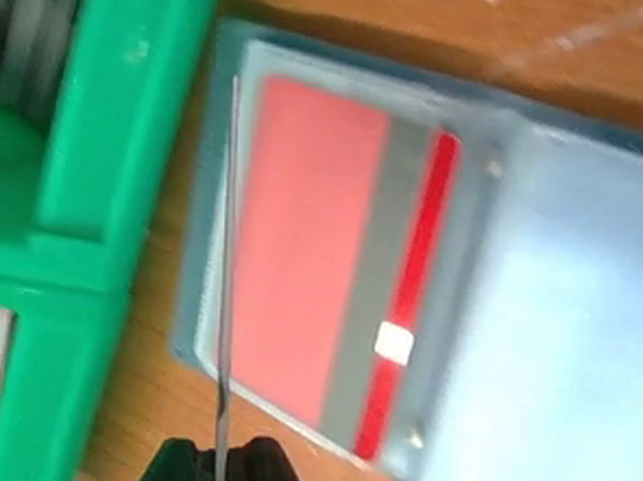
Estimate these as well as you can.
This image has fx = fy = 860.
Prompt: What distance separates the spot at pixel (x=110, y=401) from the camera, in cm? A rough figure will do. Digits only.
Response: 29

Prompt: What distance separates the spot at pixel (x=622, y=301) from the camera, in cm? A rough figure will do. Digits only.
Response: 18

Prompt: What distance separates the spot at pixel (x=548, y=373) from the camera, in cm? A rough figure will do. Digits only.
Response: 19

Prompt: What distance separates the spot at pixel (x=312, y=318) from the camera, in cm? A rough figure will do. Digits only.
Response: 22

